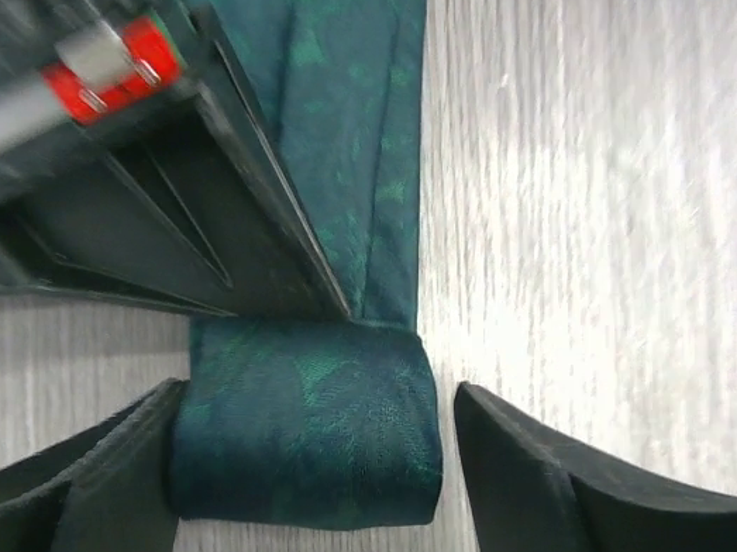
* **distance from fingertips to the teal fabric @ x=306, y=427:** 2 centimetres.
